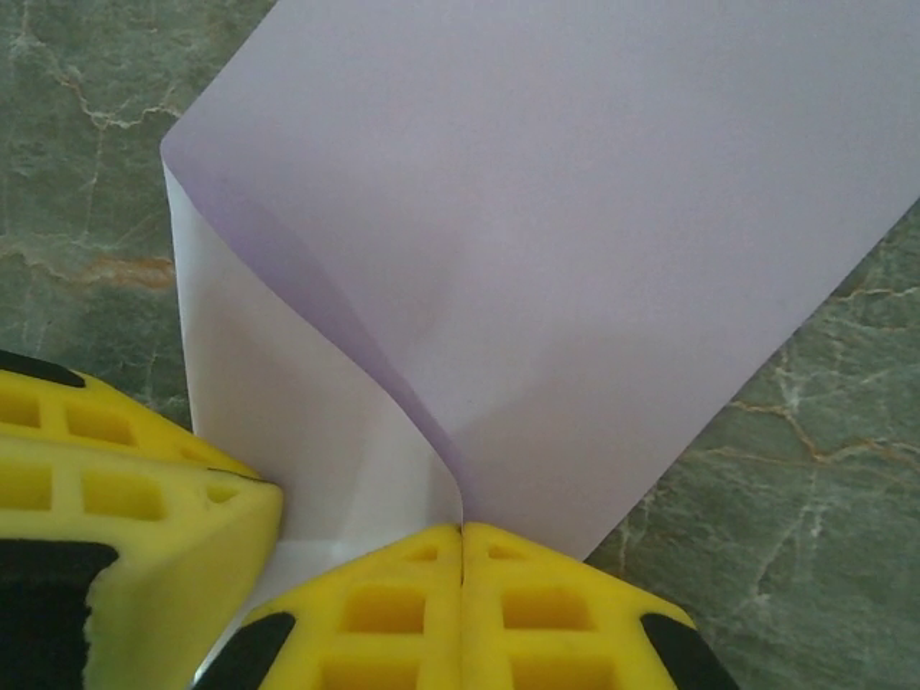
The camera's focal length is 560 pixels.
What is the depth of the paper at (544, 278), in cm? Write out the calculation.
True span ≈ 11.3 cm
Edge pixels: (178, 278), (841, 278)
Span in pixels = 841 − 178 = 663 px
Distance = focal length × true span / span in pixels = 560 × 11.3 / 663 = 9.5 cm
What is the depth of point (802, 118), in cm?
8.6
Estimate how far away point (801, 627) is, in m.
0.084
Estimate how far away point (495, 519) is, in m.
0.094
